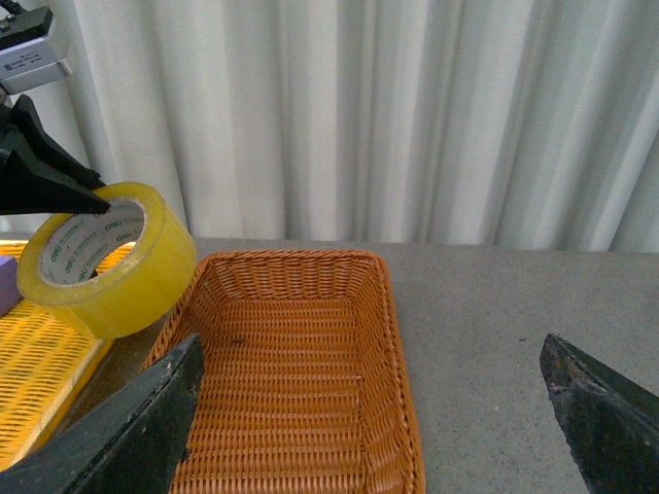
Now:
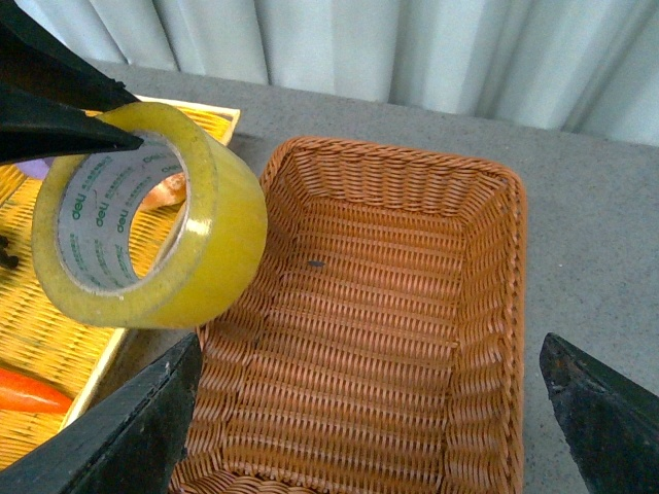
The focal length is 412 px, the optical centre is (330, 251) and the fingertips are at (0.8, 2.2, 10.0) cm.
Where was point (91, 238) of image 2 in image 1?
[61, 277]
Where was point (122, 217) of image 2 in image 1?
[82, 273]
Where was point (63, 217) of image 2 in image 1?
[45, 256]
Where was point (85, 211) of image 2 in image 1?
[59, 258]
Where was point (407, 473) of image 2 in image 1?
[335, 477]
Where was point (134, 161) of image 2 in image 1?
[98, 227]
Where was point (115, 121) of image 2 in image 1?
[94, 192]
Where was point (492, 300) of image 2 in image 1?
[378, 341]
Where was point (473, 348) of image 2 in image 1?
[371, 375]
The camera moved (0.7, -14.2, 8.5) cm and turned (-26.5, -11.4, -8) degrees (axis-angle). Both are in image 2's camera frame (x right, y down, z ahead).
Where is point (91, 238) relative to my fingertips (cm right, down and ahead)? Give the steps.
Match in image 1: (61, 277)
Lens distortion: small
Corrected for the turn = (61, 277) rotated by (26.5, 11.4, 8) degrees = (159, 51)
Shift in y = 51 − 238 = -187 px
Pixels from centre = 51 − 251 = -200 px
Depth = (focal length × move down − pixels from centre × move ahead) ÷ shift = (412 × (-14.2) − (-200) × 8.5) ÷ (-187) = (-5850.4 − (-1700)) ÷ (-187) = -4150.4 ÷ (-187) = 22.2 cm
Right of the camera = (x − centre x) × depth ÷ focal length = (91 − 330) × 22.2 ÷ 412 = -12.9 cm
Down from the camera = (y − centre y) × depth ÷ focal length = (238 − 251) × 22.2 ÷ 412 = -0.7 cm
From the fingertips = (right, down, depth) − fingertips = (-12.9, -0.7, 22.2) − (0.8, 2.2, 10.0) = (-13.7, -2.9, 12.2) cm
Between the fingers? no
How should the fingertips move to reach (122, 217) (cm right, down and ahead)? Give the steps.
Match in image 1: (82, 273)
Lens distortion: small
Corrected for the turn = (82, 273) rotated by (26.5, 11.4, 8) degrees = (178, 49)
Shift in y = 49 − 217 = -168 px
Pixels from centre = 49 − 251 = -202 px
Depth = (focal length × move down − pixels from centre × move ahead) ÷ shift = (412 × (-14.2) − (-202) × 8.5) ÷ (-168) = (-5850.4 − (-1717)) ÷ (-168) = -4133.4 ÷ (-168) = 24.6 cm
Right of the camera = (x − centre x) × depth ÷ focal length = (122 − 330) × 24.6 ÷ 412 = -12.4 cm
Down from the camera = (y − centre y) × depth ÷ focal length = (217 − 251) × 24.6 ÷ 412 = -2.0 cm
From the fingertips = (right, down, depth) − fingertips = (-12.4, -2.0, 24.6) − (0.8, 2.2, 10.0) = (-13.2, -4.2, 14.6) cm
Between the fingers? no
